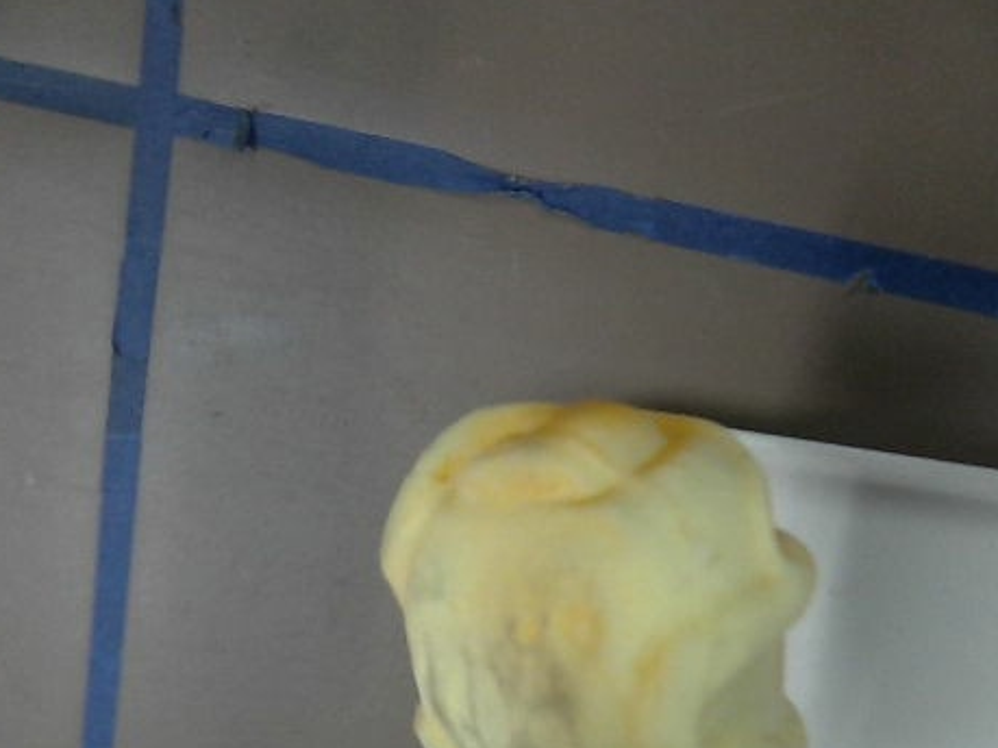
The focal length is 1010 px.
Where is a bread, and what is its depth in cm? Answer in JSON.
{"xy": [583, 646], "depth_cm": 14.4}
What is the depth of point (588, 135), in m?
0.236
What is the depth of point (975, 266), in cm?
23.3
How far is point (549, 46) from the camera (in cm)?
23.2
